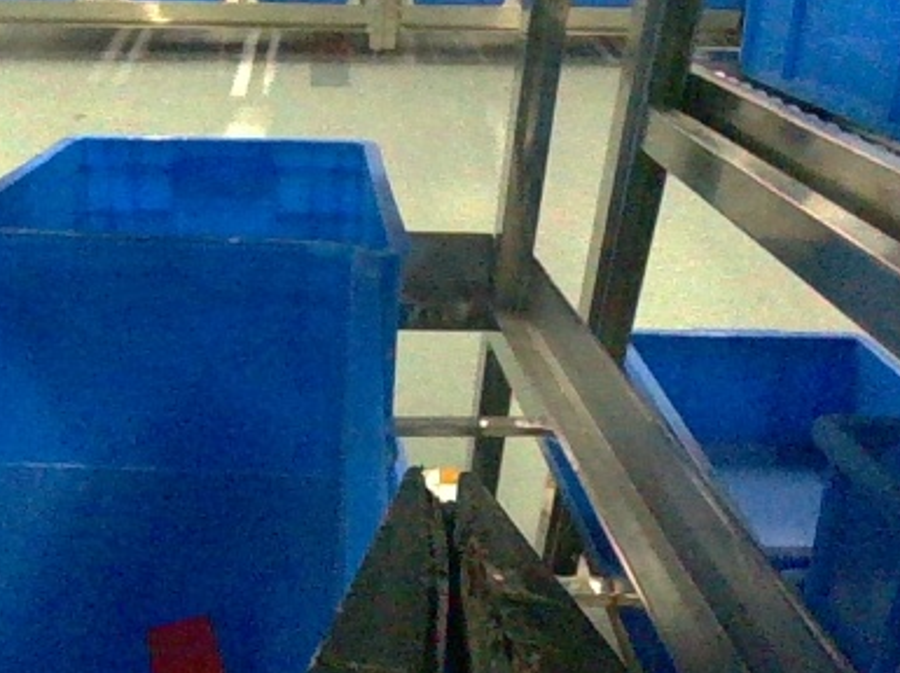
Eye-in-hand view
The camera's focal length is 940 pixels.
(1) How far left or right, up or down, and forward or back must the fingertips move to reach the red block? Answer in mm. Answer in JSON. Count right and down and forward as positive.
Solution: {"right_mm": -90, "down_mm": 290, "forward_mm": 213}
